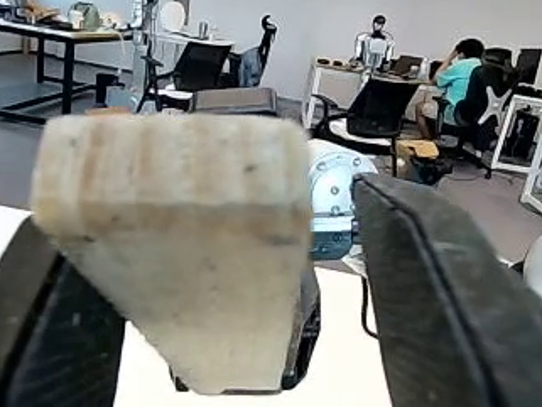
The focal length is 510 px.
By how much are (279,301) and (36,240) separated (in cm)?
3.8

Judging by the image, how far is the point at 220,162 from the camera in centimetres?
6.2

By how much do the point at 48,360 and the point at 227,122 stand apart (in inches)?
1.43

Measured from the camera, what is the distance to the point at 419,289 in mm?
70

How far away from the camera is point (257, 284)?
7.7cm

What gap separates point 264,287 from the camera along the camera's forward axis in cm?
7.9

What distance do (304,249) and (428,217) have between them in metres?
0.019

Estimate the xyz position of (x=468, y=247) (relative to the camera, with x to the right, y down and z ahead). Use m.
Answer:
(0.026, 0.006, 0.070)

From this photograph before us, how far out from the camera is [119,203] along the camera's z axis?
0.194 feet

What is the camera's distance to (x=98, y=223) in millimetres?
60

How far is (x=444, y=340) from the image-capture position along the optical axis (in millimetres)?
64

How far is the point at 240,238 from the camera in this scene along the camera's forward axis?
0.066 metres

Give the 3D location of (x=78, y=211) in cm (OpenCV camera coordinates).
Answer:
(-2.3, 0.1, 5.9)

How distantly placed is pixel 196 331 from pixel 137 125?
0.047 meters

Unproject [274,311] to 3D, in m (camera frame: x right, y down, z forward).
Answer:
(0.000, 0.018, 0.088)

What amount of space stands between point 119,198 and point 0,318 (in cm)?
2.1

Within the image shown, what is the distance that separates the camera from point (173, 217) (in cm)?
6.0
